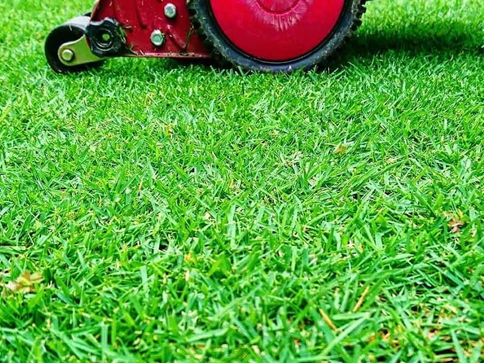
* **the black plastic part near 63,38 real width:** 6cm
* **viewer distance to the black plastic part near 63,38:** 102cm
